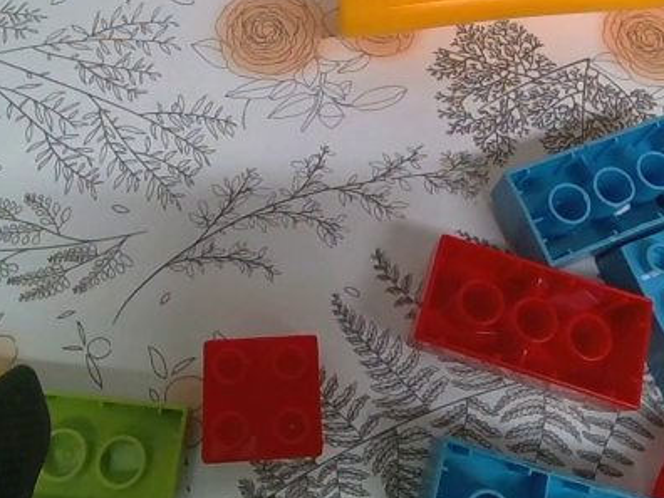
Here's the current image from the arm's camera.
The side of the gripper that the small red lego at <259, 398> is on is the left.
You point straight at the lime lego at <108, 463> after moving 0.067 m left and 0.080 m down.
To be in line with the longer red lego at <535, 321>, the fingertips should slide 0.052 m right.
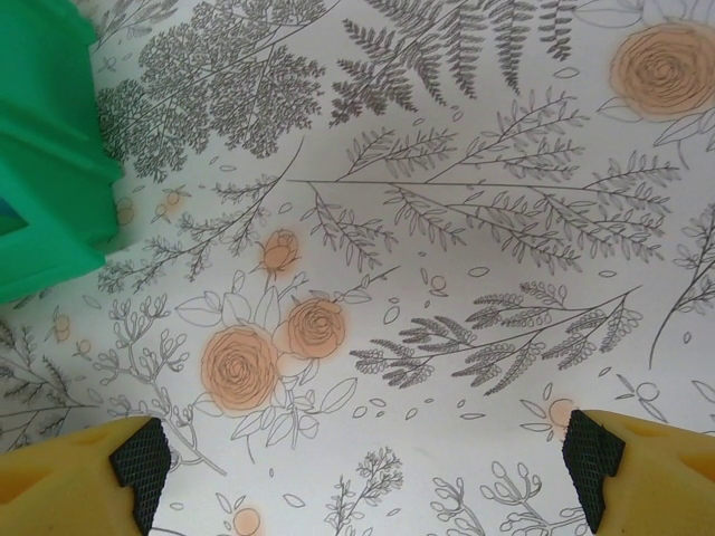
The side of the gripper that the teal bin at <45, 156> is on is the left.
